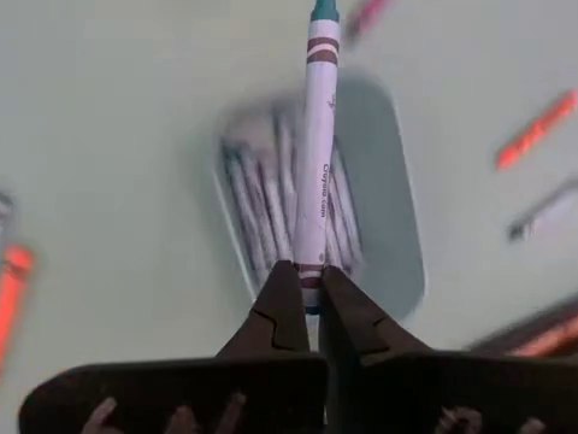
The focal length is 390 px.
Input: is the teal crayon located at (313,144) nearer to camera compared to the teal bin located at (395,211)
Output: Yes
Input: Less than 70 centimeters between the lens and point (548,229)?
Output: Yes
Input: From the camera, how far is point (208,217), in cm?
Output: 23.0 centimeters
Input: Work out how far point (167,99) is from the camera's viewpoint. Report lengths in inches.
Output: 8.5 inches
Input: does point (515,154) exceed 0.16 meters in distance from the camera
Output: Yes
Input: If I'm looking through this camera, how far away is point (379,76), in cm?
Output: 25.6 centimeters
